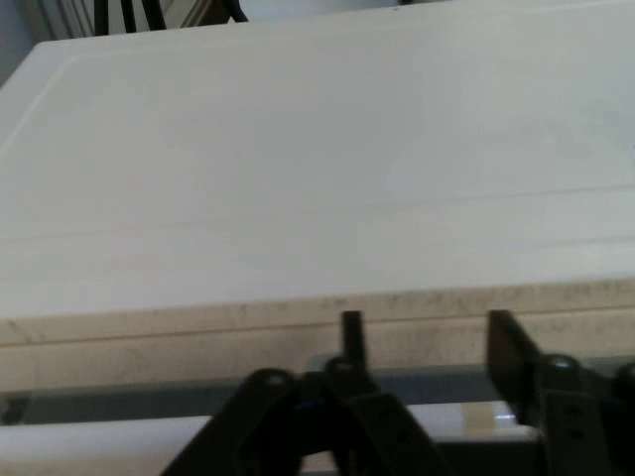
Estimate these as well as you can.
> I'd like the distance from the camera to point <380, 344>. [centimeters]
Around 26.1 cm.
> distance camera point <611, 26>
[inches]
Around 16.0 in.
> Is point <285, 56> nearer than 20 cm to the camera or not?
No.
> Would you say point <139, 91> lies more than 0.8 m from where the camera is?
No.
